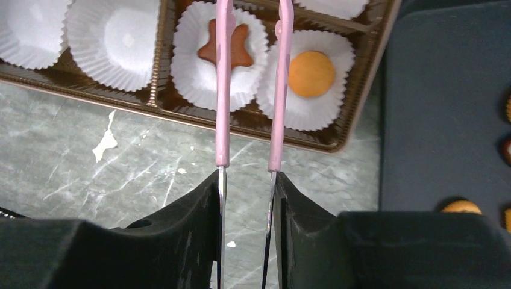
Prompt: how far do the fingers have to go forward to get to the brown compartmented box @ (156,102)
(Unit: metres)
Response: about 0.076 m

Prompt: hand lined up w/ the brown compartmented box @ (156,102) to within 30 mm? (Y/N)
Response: N

